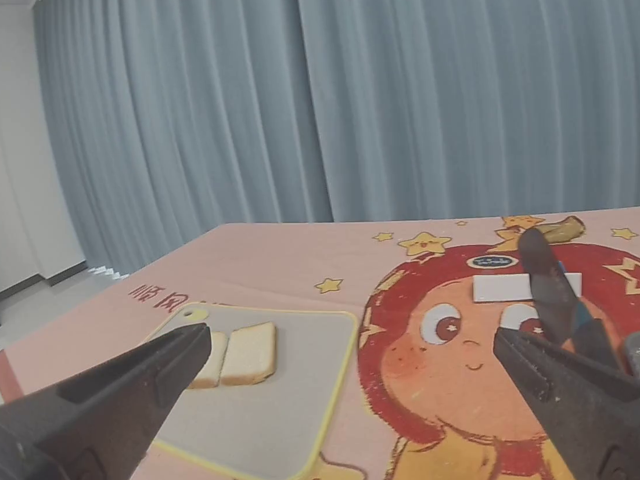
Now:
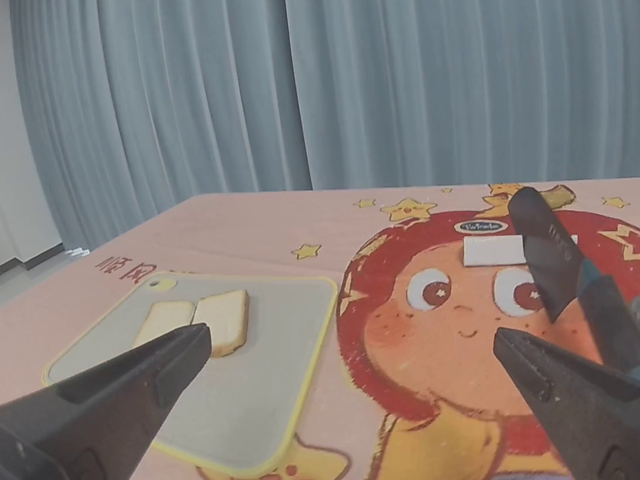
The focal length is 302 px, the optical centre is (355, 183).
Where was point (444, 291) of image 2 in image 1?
[455, 326]
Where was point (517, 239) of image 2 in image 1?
[524, 277]
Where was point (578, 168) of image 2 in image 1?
[594, 192]
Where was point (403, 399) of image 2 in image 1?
[413, 424]
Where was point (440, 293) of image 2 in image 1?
[451, 328]
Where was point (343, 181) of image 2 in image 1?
[363, 212]
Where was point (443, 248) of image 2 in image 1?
[456, 283]
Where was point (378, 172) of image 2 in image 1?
[397, 202]
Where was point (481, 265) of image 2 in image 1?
[490, 301]
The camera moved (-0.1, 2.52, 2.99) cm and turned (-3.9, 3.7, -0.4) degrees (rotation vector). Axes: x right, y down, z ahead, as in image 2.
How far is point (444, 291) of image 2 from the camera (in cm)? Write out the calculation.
In image 1: (455, 326)
Lens distortion: too large to triangulate
Depth by eye ~ 25.9 cm
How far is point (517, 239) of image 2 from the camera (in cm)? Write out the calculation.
In image 1: (524, 277)
Lens distortion: too large to triangulate
Depth by eye ~ 27.3 cm
